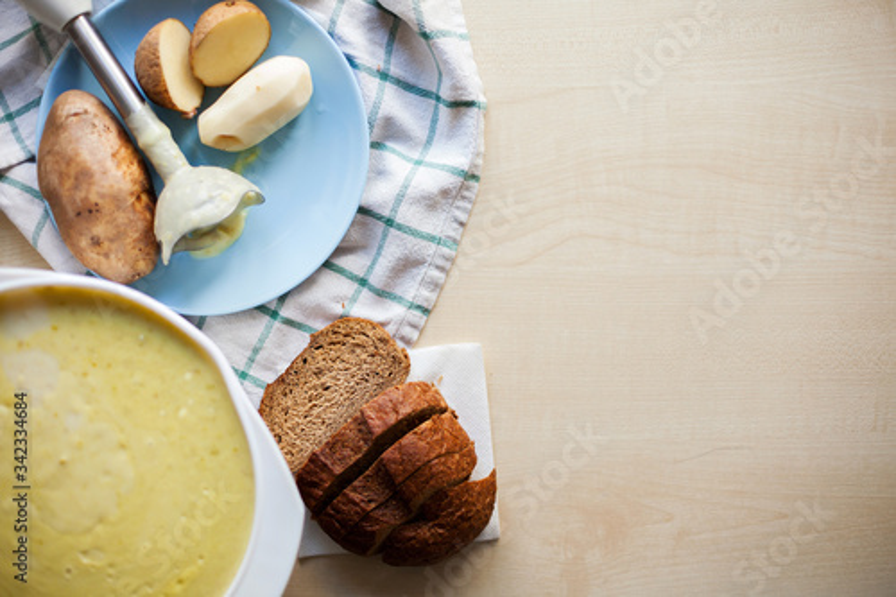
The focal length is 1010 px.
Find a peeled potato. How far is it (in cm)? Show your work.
Location: (257, 104)
Endpoints: (203, 142), (309, 69)
Apparent span = √((309 − 203)² + (142 − 69)²) = 129 px
True span ≈ 9.6 cm
Depth = focal length × true span ÷ apparent span = 1010 × 9.6 ÷ 129 = 75.2 cm
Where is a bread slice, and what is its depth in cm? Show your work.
Location: (330, 384)
Endpoints: (275, 438), (387, 332)
Apparent span = √((387 − 275)² + (438 − 332)²) = 154 px
True span ≈ 11.9 cm
Depth = focal length × true span ÷ apparent span = 1010 × 11.9 ÷ 154 = 78.0 cm
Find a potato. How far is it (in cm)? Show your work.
Location: (97, 189)
Endpoints: (63, 94), (129, 280)
Apparent span = √((129 − 63)² + (280 − 94)²) = 197 px
True span ≈ 14.3 cm
Depth = focal length × true span ÷ apparent span = 1010 × 14.3 ÷ 197 = 73.3 cm
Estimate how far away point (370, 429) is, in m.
0.73
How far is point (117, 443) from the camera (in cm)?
57.7
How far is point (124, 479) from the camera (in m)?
0.57
